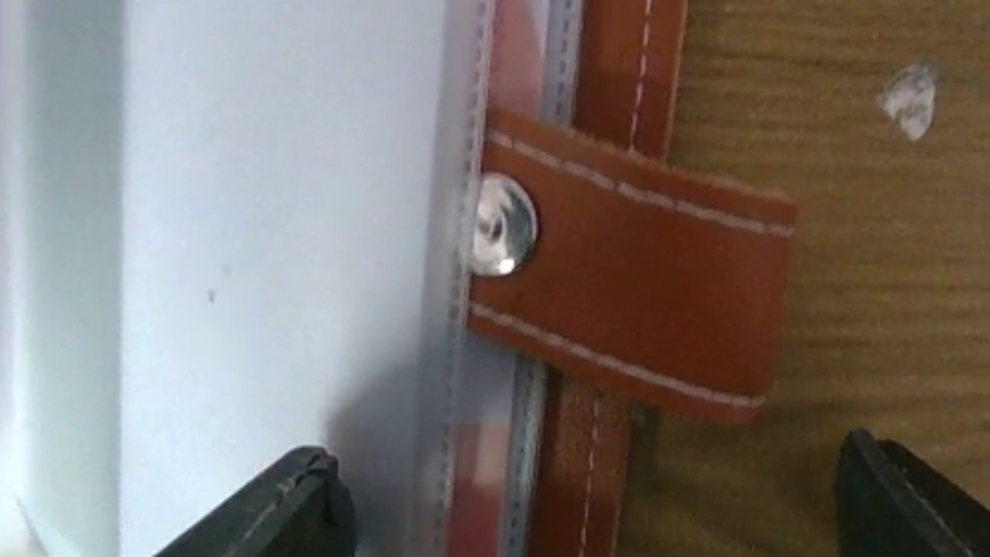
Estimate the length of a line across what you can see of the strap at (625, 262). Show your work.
Physical size ≈ 2.2 cm
Opposite edges: (588, 379), (658, 161)
Size in the image = √((658 − 588)² + (379 − 161)²) = 229 px
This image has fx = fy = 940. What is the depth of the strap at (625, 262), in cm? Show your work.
Distance from the camera = focal length × physical size / size in the image = 940 × 2.2 / 229 = 9.0 cm
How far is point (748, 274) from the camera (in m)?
0.084
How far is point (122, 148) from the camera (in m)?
0.098
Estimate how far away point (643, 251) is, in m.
0.086
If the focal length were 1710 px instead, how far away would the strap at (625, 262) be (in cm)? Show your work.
Distance from the camera = focal length × physical size / size in the image = 1710 × 2.2 / 229 = 16.4 cm
